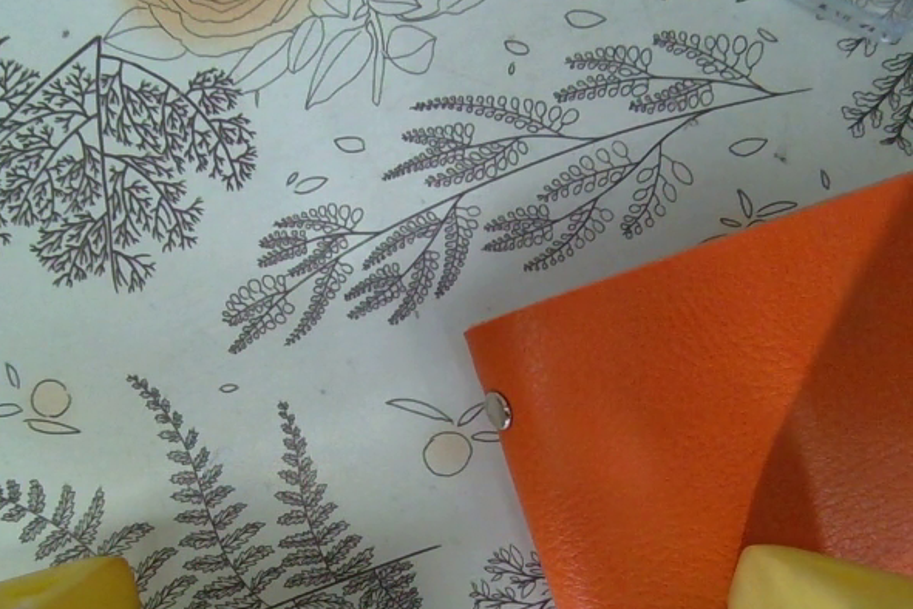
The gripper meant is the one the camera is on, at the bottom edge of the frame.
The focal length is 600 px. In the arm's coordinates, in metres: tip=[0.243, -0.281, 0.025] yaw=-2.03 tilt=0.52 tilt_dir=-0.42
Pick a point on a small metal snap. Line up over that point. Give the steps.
Small metal snap: pixel (498, 404)
Spot straight below the gripper: (436, 561)
Offset right in the picture ≈ 0.011 m
Offset up in the picture ≈ 0.028 m
Picture right, in the arm's axes = (cos(yaw), sin(yaw)) = (cos(-2.03), sin(-2.03)) = (-0.443, -0.896)
Picture up, in the arm's axes = (-sin(yaw), cos(yaw)) = (0.896, -0.443)
Move = offset right * picture right + offset up * picture up = 0.011 * (-0.443, -0.896) + 0.028 * (0.896, -0.443) = (0.020, -0.022) m
Goal = tip + move = (0.243, -0.281) + (0.020, -0.022) = (0.263, -0.303) m
Distance to move = sqrt(0.020^2 + (-0.022)^2) = 0.030 m
Lined up to begin with (within 0.02 m)? 0.030 >= 0.02, so no
